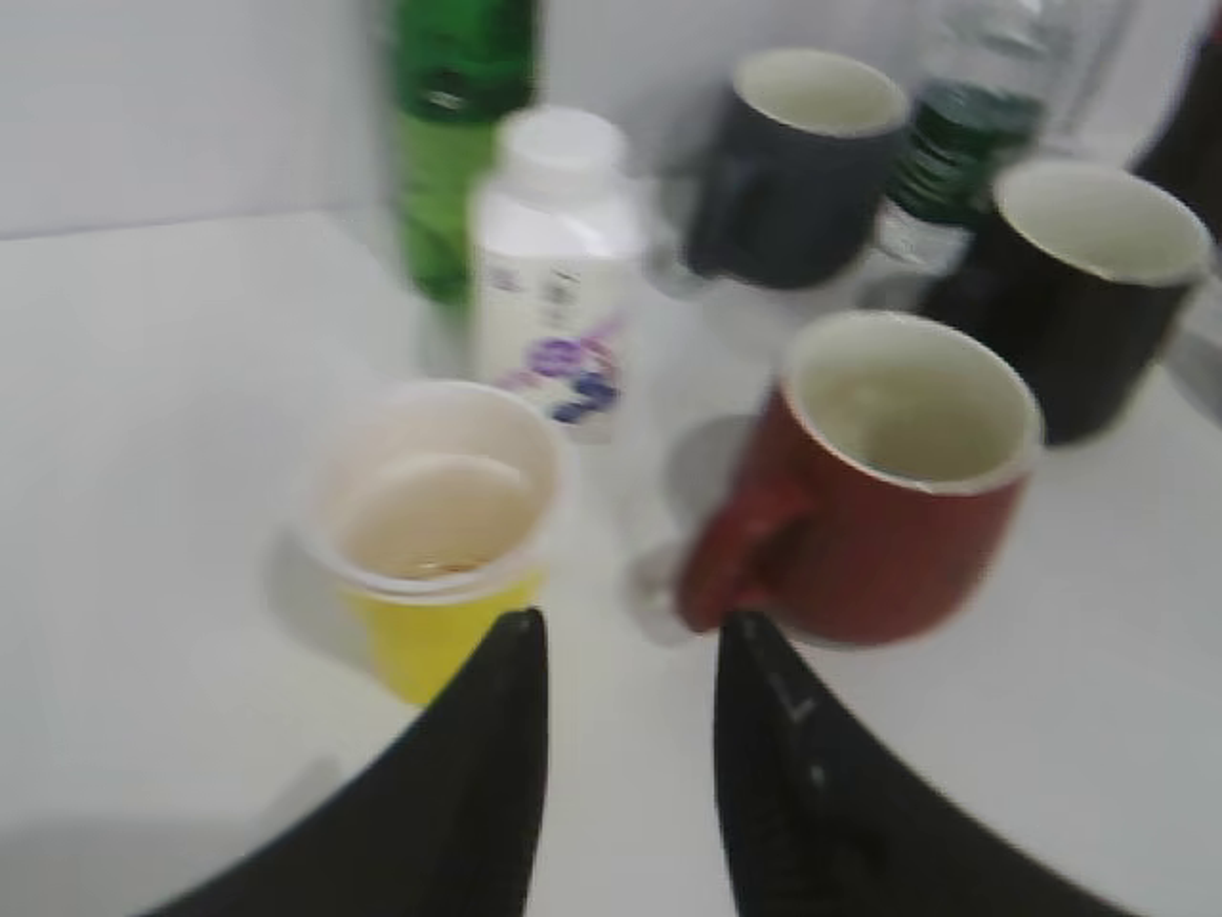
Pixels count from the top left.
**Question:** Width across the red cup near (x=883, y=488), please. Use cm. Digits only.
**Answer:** 8.0

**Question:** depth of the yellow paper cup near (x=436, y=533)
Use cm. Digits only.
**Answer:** 28.5

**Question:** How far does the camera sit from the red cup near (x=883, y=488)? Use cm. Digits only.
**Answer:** 26.1

